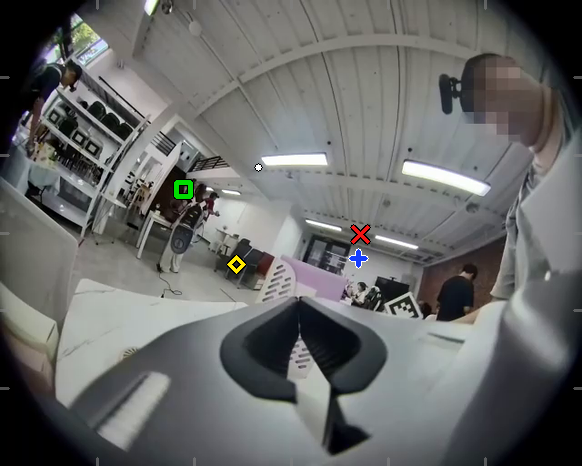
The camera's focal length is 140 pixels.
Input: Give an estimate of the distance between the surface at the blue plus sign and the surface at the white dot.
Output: 4.3 m
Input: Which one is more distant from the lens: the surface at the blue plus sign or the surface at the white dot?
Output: The surface at the blue plus sign
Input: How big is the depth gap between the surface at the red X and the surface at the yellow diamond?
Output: 1.0 m
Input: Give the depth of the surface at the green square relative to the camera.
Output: 5.7 m
